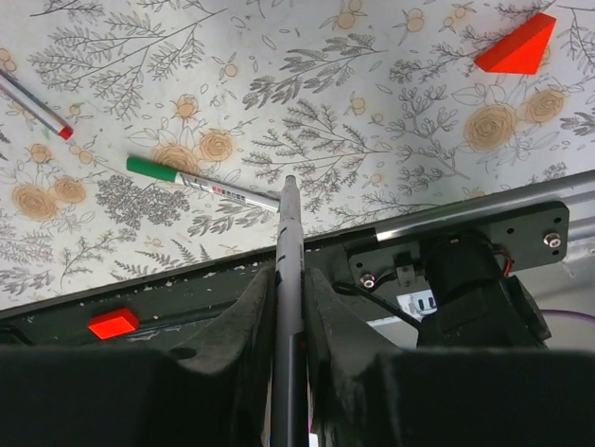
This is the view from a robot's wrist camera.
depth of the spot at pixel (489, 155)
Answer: approx. 34.1 cm
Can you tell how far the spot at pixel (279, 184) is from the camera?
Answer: approx. 36.2 cm
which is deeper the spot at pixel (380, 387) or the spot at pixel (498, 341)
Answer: the spot at pixel (498, 341)
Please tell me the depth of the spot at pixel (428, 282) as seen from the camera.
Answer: approx. 37.2 cm
